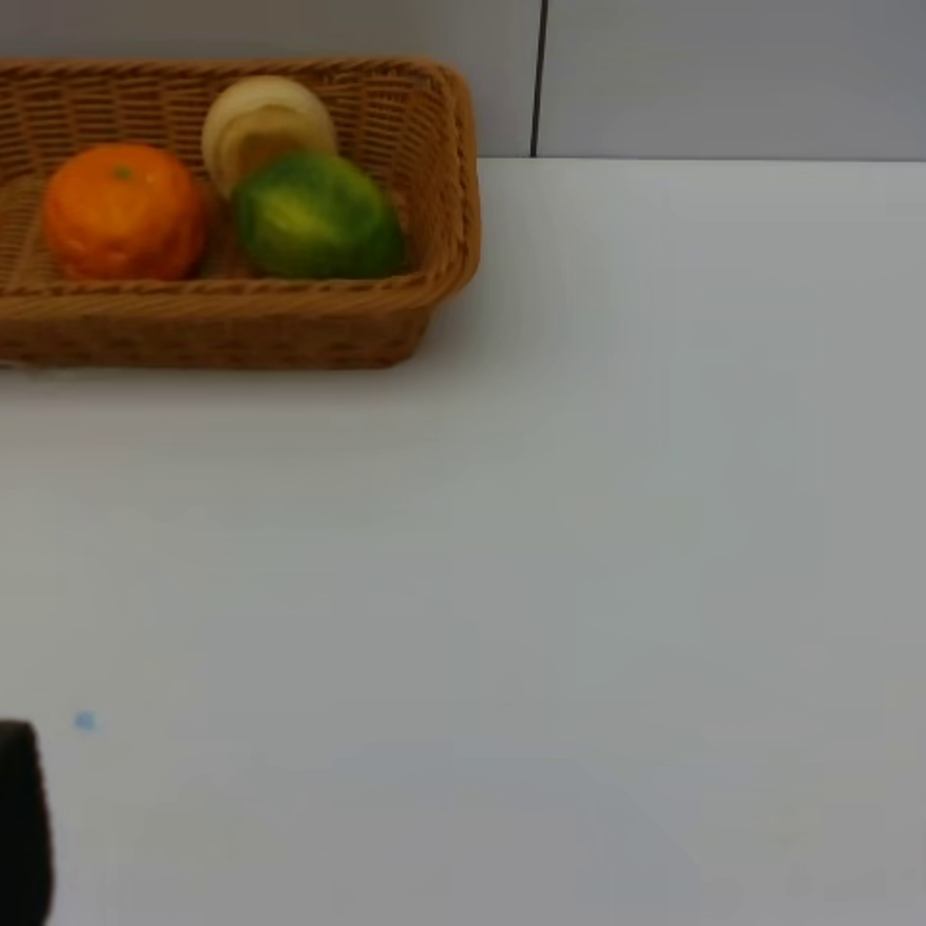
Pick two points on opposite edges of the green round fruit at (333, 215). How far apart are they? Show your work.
Actual size ≈ 7.3 cm
Edge pixels: (234, 215), (396, 215)
Apparent size = 396 - 234 = 162 px
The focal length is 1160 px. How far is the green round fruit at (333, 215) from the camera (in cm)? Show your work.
Depth = focal length × actual size / apparent size = 1160 × 7.3 / 162 = 52.3 cm
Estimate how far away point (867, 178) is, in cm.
65.1
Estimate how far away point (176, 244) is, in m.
0.533
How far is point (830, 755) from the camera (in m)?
0.414
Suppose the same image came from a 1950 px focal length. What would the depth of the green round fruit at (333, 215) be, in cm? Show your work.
Depth = focal length × actual size / apparent size = 1950 × 7.3 / 162 = 87.9 cm
